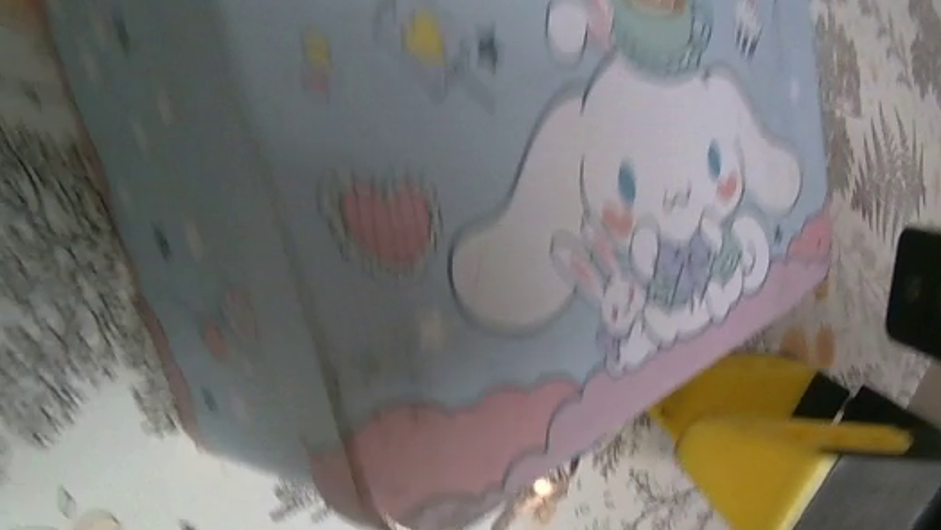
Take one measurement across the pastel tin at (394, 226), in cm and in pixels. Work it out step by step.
Real size ~ 18.3 cm
Endpoints: (117, 226), (828, 226)
Size in the image = 828 - 117 = 711 px
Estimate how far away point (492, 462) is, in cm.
11.5
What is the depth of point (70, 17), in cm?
11.9
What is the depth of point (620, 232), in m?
0.139
